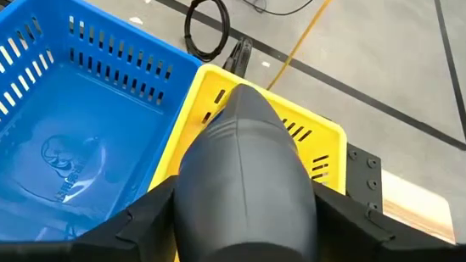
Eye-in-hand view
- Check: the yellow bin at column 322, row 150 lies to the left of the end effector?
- no
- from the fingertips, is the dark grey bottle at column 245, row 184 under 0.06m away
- yes
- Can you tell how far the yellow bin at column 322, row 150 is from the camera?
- 0.200m
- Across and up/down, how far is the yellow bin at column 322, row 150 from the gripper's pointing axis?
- right 0.072m, down 0.022m
